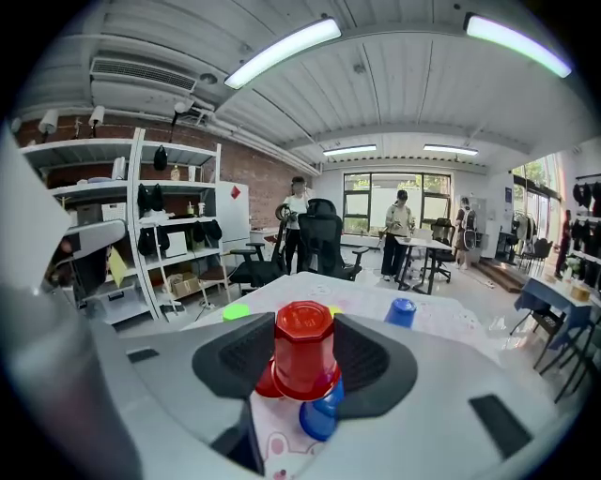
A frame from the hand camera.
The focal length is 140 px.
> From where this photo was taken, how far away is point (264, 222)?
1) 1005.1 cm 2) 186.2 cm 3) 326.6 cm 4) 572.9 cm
3
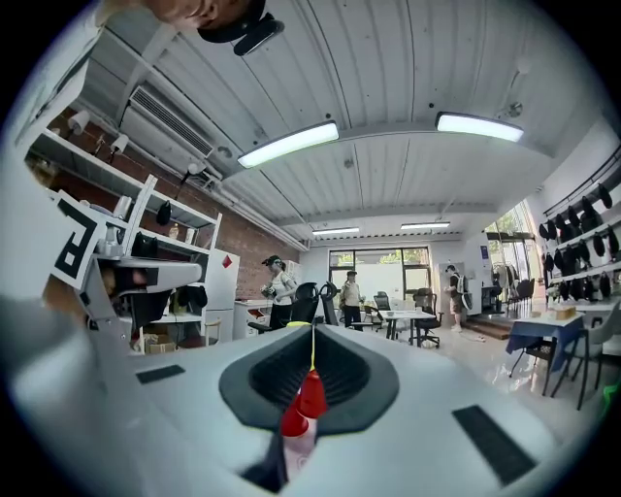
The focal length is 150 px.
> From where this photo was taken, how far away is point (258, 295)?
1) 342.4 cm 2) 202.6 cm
1
